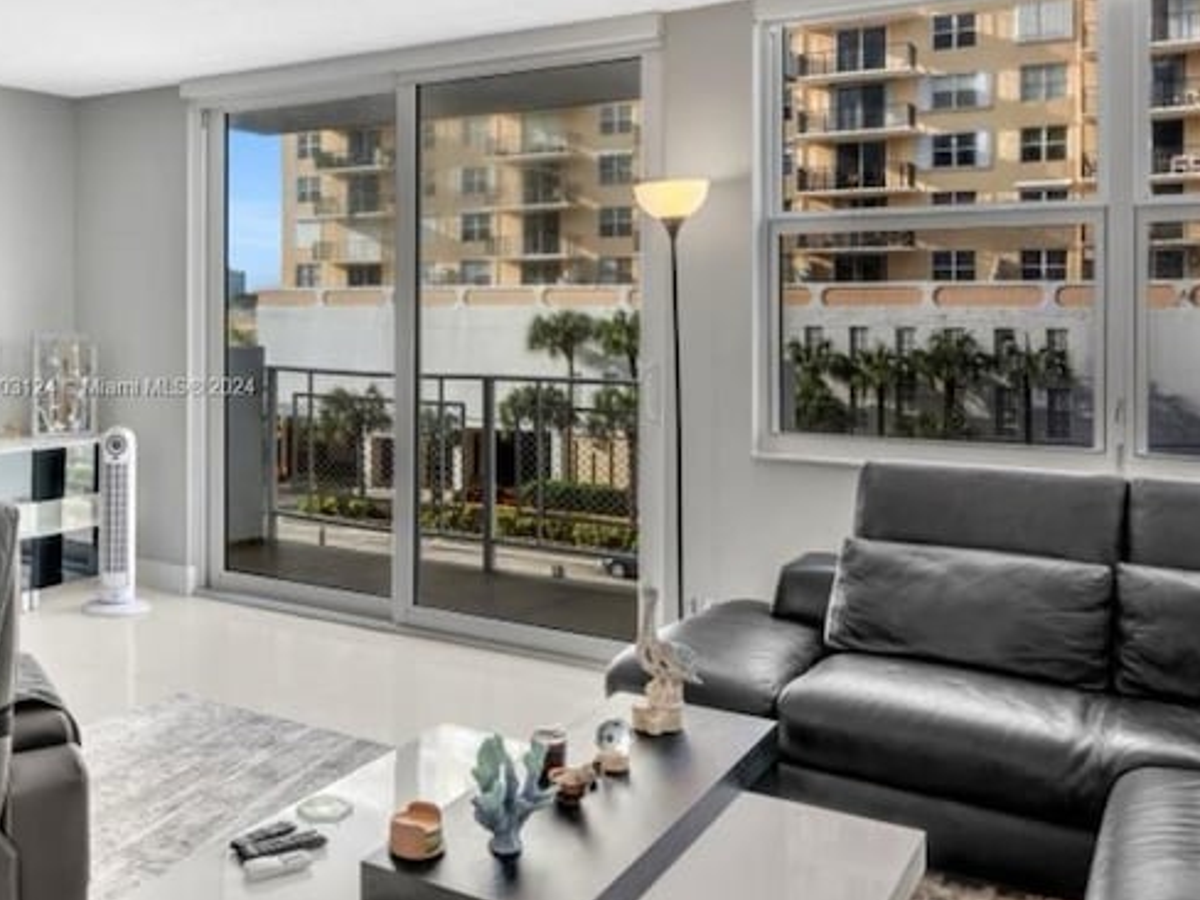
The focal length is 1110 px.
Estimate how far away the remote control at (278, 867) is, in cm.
193.2
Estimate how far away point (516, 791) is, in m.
1.895
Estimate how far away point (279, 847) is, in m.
2.004
